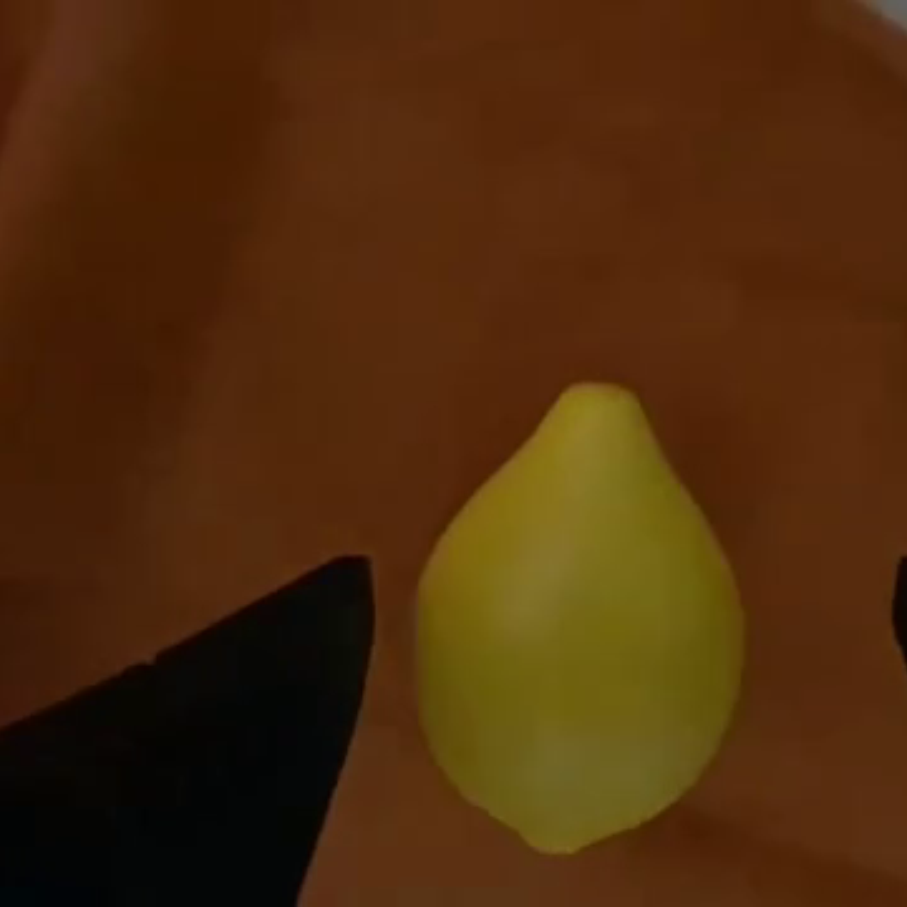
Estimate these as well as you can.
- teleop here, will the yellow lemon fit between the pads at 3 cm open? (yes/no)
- no
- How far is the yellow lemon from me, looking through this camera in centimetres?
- Around 10.5 cm.
